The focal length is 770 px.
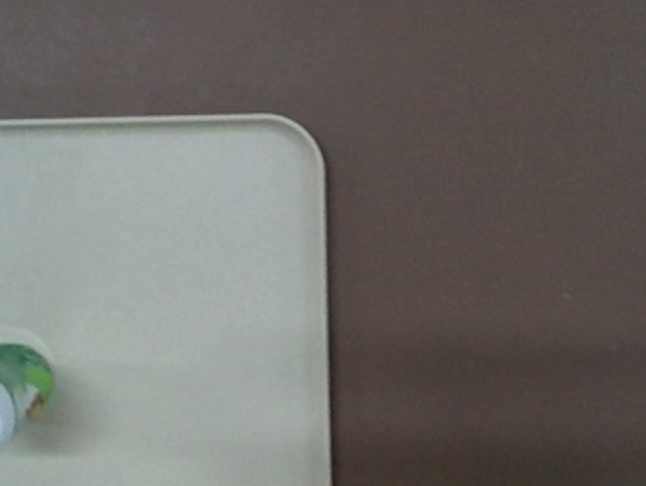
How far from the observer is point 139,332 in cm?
47.6

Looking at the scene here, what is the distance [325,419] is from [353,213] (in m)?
0.131

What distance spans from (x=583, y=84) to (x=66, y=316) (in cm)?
34.7

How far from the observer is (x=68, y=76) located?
463 mm

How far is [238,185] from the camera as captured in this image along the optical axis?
0.467m

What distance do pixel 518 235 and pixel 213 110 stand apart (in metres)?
0.201

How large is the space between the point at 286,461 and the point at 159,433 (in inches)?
3.28

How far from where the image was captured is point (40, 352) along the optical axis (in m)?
0.477

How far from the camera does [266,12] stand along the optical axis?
0.461m

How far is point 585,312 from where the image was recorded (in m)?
0.478

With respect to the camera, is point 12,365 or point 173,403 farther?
point 173,403

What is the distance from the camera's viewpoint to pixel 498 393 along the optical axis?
483mm

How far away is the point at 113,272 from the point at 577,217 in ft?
0.946

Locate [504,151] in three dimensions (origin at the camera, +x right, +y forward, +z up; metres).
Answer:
(0.110, 0.469, 0.055)

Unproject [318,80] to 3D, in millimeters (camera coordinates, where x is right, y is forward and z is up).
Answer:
(-3, 464, 96)

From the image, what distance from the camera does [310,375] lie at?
0.477 meters

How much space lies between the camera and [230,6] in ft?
1.511

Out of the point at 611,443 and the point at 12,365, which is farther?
the point at 611,443

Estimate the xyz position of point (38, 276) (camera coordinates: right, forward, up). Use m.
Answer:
(-0.176, 0.473, -0.021)

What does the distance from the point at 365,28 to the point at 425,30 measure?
35 millimetres

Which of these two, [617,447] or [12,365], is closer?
[12,365]
